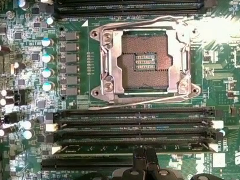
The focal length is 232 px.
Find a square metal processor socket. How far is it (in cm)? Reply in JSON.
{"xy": [143, 61], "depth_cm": 21.5}
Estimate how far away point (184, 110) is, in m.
0.213
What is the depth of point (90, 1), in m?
0.215
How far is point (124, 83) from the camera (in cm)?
21.5
